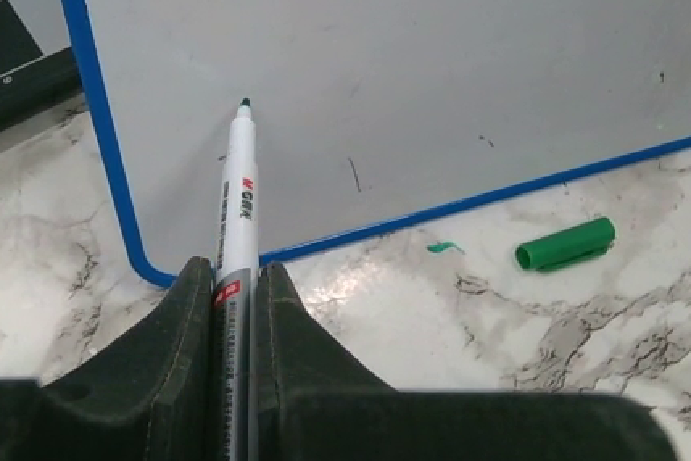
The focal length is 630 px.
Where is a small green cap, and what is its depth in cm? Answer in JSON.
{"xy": [582, 242], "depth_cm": 25.9}
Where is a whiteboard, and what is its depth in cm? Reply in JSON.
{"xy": [475, 4], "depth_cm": 21.9}
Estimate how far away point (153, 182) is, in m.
0.214
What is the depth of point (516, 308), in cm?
25.3
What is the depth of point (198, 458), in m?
0.102
